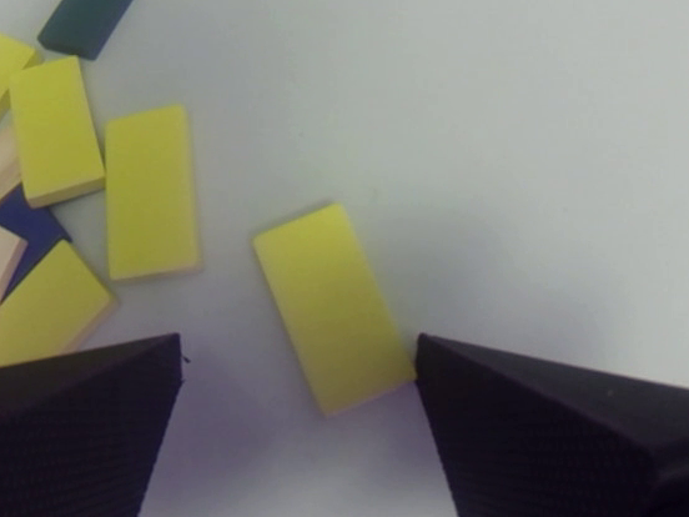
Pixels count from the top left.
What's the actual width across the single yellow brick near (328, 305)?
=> 2.1 centimeters
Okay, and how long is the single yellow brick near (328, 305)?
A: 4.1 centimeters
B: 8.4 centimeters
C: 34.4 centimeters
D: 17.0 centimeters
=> A
